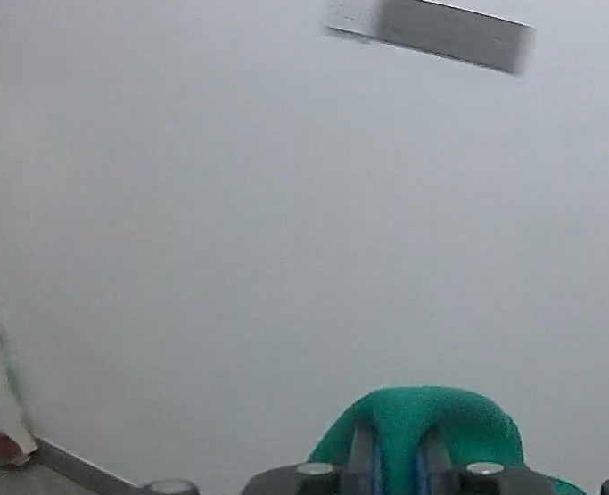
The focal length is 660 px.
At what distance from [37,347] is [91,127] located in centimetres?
53.3

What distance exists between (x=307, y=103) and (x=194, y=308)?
46.2 cm

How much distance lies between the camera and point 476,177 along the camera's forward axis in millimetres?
1109

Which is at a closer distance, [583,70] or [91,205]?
[583,70]

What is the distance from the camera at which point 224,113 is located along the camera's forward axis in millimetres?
1264

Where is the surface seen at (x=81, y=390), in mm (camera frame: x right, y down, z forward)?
(-524, 320, 1450)

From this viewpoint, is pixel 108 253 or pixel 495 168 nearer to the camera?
pixel 495 168

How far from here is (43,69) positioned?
4.636ft

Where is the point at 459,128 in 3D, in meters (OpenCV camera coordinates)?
(0.265, -0.208, 1.112)

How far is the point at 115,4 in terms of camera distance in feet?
4.375

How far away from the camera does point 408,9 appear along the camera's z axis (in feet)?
3.689

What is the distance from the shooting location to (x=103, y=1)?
4.410 ft

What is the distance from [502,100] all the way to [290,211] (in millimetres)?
436

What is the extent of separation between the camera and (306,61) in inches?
47.19

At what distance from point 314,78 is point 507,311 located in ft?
1.798

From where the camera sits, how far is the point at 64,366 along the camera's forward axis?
1.460 metres

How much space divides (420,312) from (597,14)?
0.619 metres

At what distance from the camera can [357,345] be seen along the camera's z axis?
1.212 m

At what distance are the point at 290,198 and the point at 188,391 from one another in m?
0.463

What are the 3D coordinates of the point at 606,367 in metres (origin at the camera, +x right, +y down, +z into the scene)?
(0.524, 0.206, 1.052)

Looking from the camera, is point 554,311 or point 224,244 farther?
point 224,244
